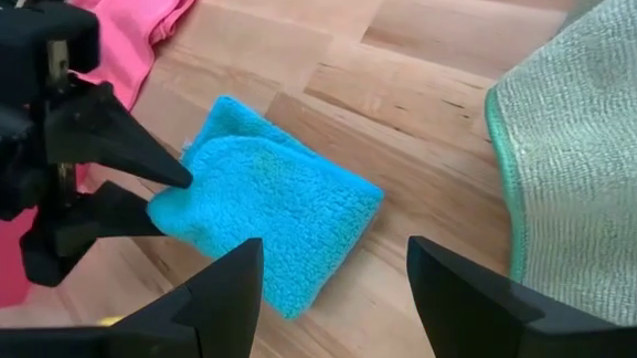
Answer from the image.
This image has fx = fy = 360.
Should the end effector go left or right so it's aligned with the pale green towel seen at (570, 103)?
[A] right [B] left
[A] right
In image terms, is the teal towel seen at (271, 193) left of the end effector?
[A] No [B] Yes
[B] Yes
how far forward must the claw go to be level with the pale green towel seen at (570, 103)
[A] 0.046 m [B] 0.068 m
[A] 0.046 m
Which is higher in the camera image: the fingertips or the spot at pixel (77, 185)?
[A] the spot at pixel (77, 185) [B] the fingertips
[A] the spot at pixel (77, 185)
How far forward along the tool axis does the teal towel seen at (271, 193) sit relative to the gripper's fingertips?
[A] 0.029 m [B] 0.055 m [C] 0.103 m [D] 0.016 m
[C] 0.103 m
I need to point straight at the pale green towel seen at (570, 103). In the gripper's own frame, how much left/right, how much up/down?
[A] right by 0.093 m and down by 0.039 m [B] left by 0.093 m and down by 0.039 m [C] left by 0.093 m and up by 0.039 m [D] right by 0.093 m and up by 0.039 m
[D] right by 0.093 m and up by 0.039 m
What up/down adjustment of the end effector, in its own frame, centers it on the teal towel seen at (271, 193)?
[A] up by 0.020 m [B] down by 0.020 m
[B] down by 0.020 m
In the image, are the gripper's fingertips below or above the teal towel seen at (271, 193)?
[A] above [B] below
[B] below
